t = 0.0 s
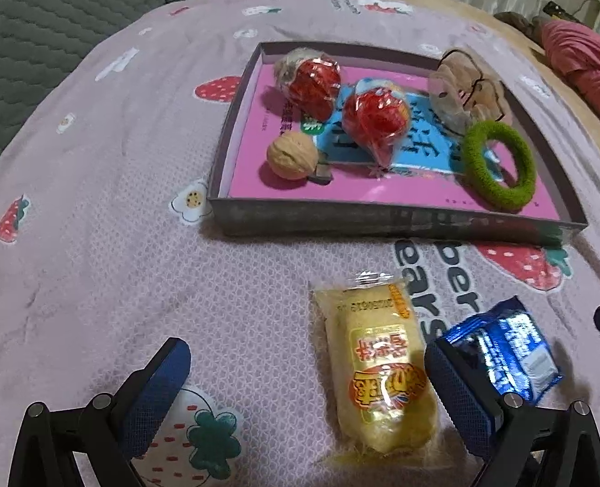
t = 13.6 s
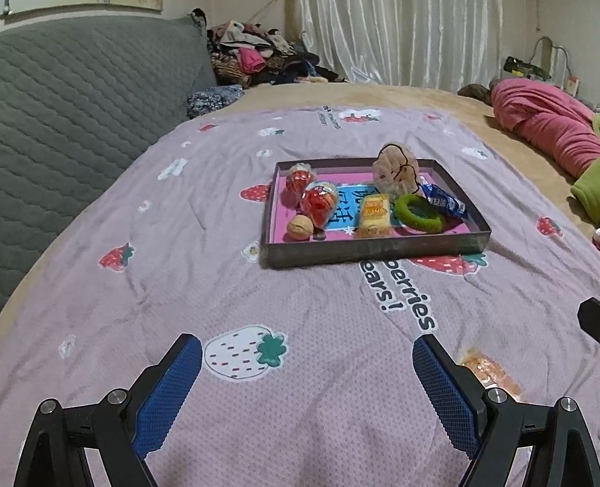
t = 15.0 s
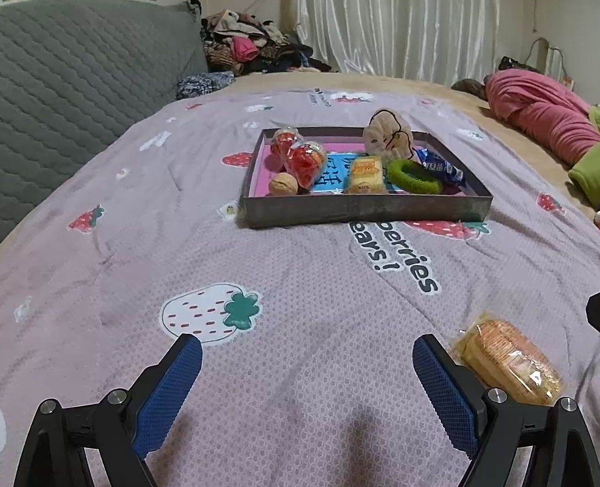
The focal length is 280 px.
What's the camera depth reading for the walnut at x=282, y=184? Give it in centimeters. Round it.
32 cm
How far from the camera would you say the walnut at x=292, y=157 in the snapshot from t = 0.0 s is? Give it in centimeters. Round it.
17 cm
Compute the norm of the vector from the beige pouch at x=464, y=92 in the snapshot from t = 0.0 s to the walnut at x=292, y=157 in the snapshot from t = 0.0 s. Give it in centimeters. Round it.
19 cm
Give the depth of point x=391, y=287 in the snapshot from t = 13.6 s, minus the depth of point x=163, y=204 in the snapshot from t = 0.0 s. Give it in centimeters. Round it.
12 cm
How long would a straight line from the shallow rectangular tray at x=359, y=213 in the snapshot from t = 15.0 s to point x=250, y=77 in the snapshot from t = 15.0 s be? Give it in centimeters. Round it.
145 cm
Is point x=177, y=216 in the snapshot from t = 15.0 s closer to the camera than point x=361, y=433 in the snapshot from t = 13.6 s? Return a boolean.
false
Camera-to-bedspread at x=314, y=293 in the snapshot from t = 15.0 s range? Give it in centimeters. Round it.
22 cm
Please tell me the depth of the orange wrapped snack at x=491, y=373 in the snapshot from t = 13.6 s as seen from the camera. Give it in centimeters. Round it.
17 cm
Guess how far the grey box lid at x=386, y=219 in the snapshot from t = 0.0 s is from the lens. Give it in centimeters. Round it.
16 cm
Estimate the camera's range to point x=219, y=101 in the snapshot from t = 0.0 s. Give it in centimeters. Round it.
24 cm
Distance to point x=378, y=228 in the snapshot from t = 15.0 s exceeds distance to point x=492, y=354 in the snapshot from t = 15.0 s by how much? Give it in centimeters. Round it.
16 cm
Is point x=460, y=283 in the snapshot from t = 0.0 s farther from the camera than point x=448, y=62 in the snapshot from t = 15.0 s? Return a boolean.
false
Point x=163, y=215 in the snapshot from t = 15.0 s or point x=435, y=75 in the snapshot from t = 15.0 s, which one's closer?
point x=163, y=215 in the snapshot from t = 15.0 s
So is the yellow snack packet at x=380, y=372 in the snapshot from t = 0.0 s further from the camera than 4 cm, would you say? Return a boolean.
true
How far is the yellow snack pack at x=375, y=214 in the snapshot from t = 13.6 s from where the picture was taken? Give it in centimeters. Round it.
35 cm
